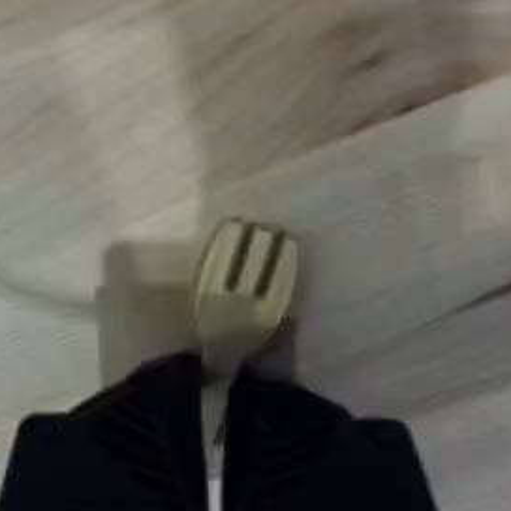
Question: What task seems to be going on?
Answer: The gripper seems to be picking up or holding a fork.

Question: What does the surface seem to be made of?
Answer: It seems to be made of wood or a wood-look material.

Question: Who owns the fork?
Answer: Can't tell from the photo.

Question: How much is the width of the wooden fork near <243, 282> in centimetres?
Answer: 3

